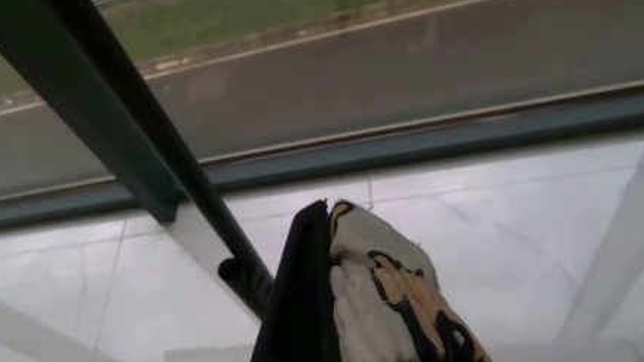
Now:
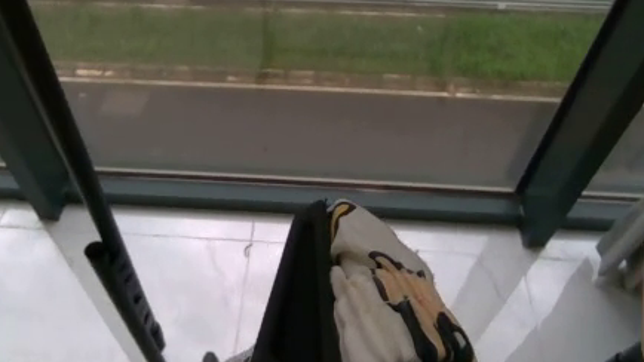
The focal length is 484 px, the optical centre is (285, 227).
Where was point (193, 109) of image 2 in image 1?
[281, 75]
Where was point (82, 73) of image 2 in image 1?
[161, 67]
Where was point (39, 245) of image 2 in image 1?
[164, 247]
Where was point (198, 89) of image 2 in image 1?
[282, 53]
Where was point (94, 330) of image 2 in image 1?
[232, 321]
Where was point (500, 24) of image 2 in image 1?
out of view
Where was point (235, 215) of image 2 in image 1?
[346, 177]
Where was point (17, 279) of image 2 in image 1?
[152, 283]
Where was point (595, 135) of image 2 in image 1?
out of view
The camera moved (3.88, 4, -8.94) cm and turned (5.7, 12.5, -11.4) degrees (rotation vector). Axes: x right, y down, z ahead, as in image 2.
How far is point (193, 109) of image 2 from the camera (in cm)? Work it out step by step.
Match in image 1: (281, 75)
Lens distortion: small
With the camera's turn undone = (281, 75) rotated by (-5.7, -12.5, 11.4) degrees = (201, 116)
Parallax in x = 201 − 193 = 8 px, too small to triangulate
Estimated depth ≈ 136.7 cm
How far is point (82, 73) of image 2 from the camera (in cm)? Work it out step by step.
Match in image 1: (161, 67)
Lens distortion: small
With the camera's turn undone = (161, 67) rotated by (-5.7, -12.5, 11.4) degrees = (79, 76)
Parallax in x = 79 − 82 = -3 px, too small to triangulate
Estimated depth ≈ 130.0 cm
